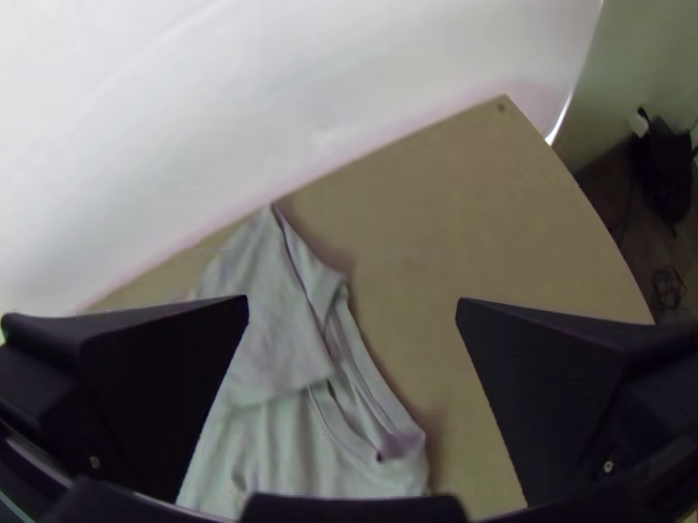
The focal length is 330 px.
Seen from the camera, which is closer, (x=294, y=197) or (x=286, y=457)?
(x=286, y=457)

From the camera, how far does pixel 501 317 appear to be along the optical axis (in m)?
0.081

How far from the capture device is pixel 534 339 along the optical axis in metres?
0.066

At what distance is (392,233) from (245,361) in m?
0.208

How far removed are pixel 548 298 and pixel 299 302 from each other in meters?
0.252

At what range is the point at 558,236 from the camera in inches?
11.58

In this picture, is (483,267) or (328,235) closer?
(483,267)

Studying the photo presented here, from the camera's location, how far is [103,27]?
151mm

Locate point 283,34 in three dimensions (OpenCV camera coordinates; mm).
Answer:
(-58, -193, 233)

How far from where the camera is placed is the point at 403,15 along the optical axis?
25.5 centimetres

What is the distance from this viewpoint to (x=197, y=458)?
0.316 m

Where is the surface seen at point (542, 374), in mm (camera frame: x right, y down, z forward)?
(43, 27, 63)

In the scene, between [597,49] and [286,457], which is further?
[597,49]

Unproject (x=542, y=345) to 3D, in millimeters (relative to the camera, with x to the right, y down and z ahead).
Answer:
(42, 20, 63)

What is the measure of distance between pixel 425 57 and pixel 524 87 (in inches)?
9.43

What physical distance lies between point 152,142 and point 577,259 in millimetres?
444

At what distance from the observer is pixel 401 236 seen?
336mm

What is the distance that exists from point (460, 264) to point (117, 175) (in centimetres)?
36.8

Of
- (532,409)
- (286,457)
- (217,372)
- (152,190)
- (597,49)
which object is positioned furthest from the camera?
(597,49)

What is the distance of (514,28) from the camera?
12.08 inches

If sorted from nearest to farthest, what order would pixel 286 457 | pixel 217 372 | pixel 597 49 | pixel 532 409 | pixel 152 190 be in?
pixel 532 409 < pixel 217 372 < pixel 286 457 < pixel 152 190 < pixel 597 49

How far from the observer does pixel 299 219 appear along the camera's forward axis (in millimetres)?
370

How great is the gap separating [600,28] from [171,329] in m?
0.689
